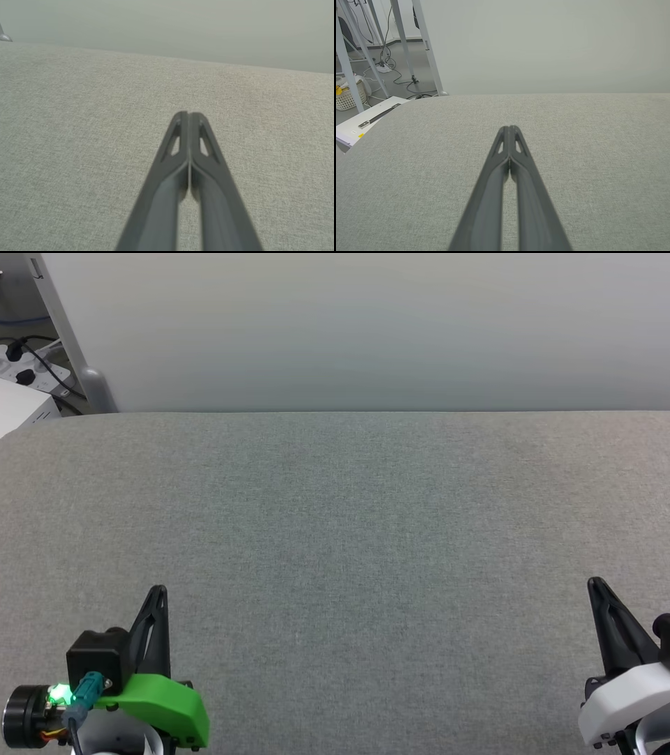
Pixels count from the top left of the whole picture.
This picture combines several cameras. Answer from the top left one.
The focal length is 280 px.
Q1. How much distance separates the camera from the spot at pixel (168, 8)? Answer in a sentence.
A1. From the lens, the spot at pixel (168, 8) is about 56.4 cm away.

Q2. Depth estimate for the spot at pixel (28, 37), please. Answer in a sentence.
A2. The depth of the spot at pixel (28, 37) is 74.1 cm.

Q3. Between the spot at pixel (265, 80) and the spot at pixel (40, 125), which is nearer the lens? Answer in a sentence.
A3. Comparing the spot at pixel (40, 125) and the spot at pixel (265, 80), the smaller distance from the camera belongs to the spot at pixel (40, 125).

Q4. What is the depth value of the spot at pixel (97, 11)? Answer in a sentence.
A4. Relative to the camera, the spot at pixel (97, 11) sits at a depth of 62.3 cm.

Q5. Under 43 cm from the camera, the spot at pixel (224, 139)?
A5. yep

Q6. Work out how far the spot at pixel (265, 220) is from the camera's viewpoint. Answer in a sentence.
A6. Judging by eye, the spot at pixel (265, 220) is 22.2 cm from the camera.

